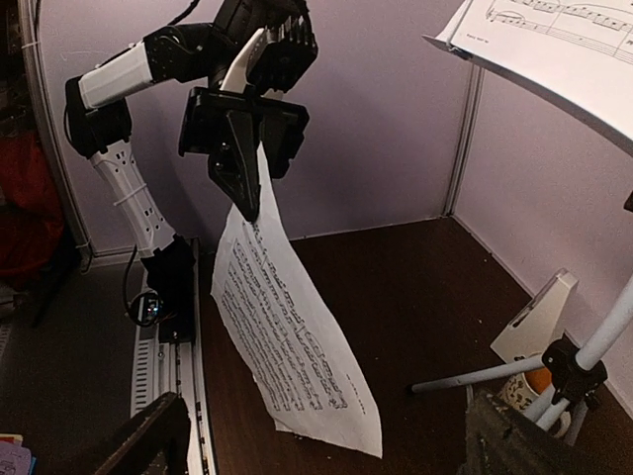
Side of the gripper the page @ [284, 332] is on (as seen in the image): left
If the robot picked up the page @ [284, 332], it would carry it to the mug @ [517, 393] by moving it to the right in the frame.
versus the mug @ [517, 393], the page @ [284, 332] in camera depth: closer
